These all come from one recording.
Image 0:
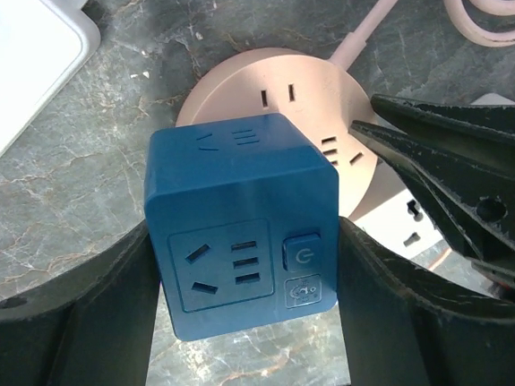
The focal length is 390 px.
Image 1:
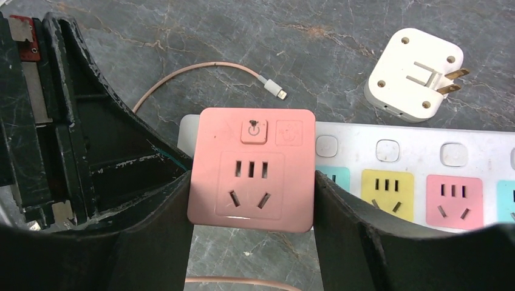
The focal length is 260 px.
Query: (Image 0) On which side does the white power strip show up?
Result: left
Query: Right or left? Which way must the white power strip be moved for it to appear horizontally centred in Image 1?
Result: left
